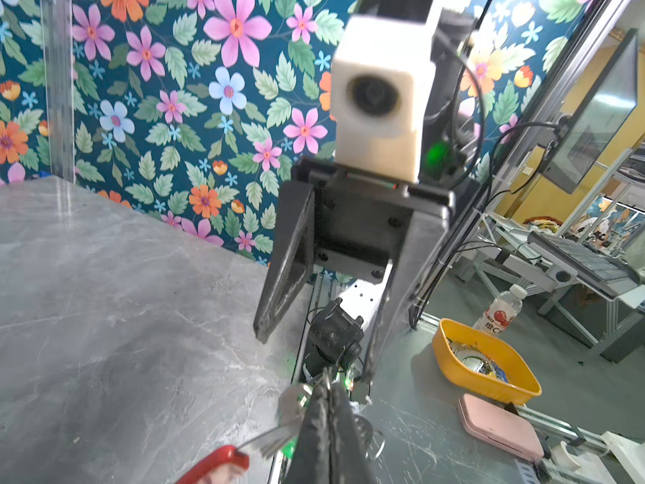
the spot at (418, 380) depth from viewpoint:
58.5 centimeters
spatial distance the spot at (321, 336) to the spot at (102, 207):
61.5 centimeters
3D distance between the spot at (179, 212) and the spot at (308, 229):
72.0 centimeters
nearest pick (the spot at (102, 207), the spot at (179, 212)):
the spot at (102, 207)
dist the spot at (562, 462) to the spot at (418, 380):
32.5 centimeters
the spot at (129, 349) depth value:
42.4 centimeters
